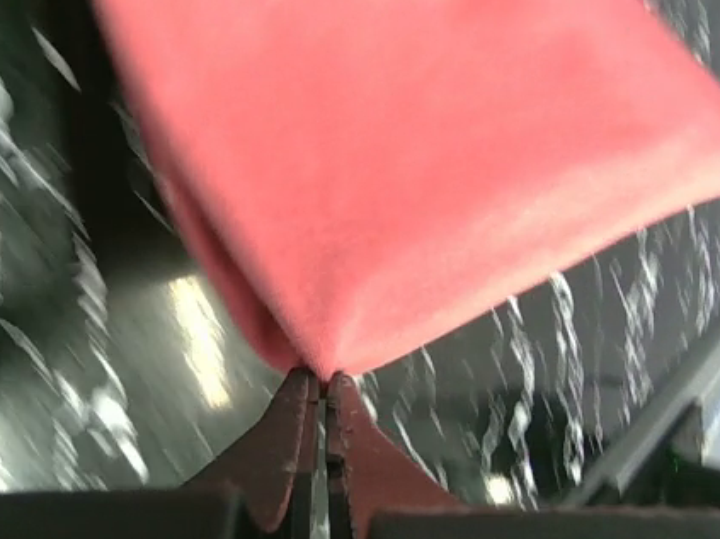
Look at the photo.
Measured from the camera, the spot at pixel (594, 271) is 42.3 centimetres away.
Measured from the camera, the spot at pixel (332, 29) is 19.3 centimetres away.
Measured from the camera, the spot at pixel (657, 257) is 50.5 centimetres away.
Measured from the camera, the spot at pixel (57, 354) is 17.0 centimetres away.
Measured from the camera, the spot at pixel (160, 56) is 16.3 centimetres away.
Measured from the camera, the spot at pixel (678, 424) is 57.5 centimetres away.
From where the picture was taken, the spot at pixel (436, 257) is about 17.5 centimetres away.
